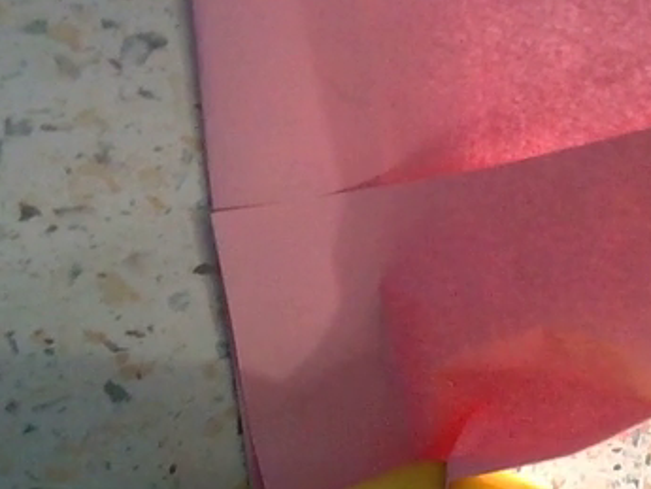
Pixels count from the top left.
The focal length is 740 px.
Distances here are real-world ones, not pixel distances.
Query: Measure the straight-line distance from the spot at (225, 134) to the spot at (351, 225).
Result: 2.0 centimetres.
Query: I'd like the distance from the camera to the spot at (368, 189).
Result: 10.1 centimetres.
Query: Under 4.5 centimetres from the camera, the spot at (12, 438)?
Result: Nope.
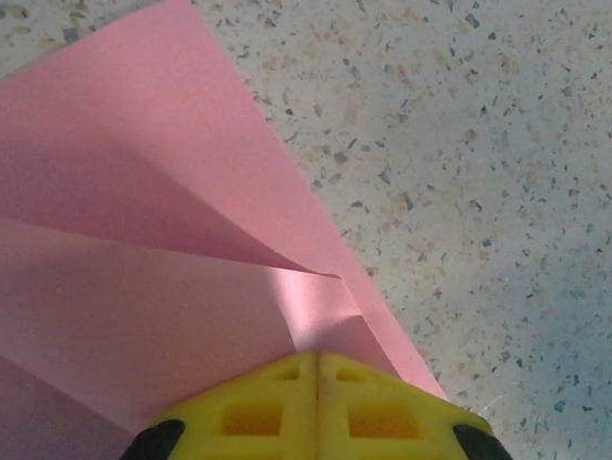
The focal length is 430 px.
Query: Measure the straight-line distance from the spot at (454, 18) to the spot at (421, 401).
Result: 9.9 centimetres.
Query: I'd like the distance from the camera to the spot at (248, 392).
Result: 7.4 centimetres.
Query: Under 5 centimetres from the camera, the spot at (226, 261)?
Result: Nope.
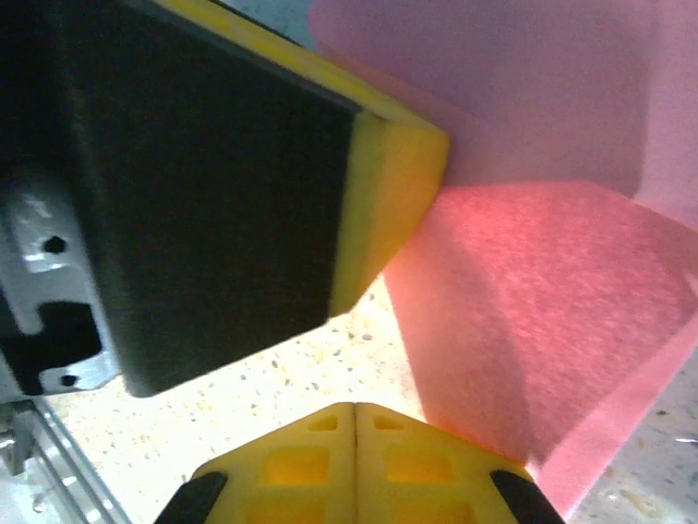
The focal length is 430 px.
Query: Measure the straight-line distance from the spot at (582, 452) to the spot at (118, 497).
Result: 23.2 centimetres.
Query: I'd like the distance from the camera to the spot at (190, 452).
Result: 17.1 centimetres.
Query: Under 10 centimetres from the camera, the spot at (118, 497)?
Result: Nope.
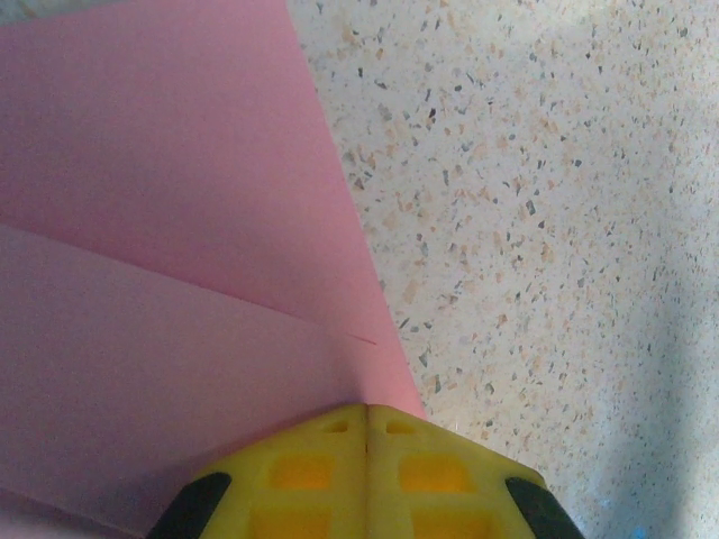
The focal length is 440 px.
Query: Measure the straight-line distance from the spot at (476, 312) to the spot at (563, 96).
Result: 7.0 centimetres.
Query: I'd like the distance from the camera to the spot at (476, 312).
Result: 11.4 centimetres.
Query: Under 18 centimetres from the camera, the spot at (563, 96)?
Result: Yep.
